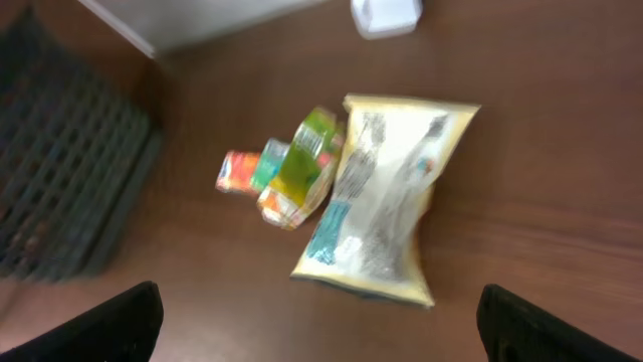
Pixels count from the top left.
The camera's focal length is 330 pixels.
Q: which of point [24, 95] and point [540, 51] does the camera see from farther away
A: point [24, 95]
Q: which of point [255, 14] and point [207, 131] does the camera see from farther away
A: point [255, 14]
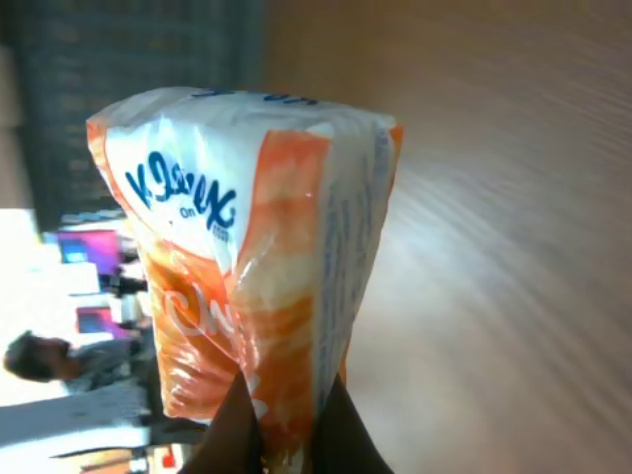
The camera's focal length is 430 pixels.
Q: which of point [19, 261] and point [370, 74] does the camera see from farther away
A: point [19, 261]
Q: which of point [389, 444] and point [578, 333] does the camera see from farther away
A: point [389, 444]
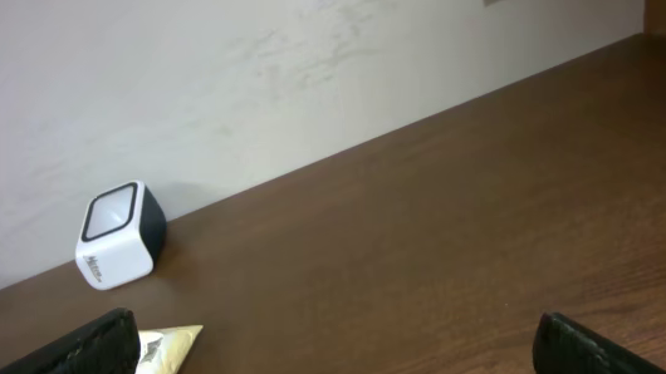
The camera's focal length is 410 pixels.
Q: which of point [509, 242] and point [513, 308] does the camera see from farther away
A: point [509, 242]
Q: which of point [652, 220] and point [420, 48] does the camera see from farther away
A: point [420, 48]
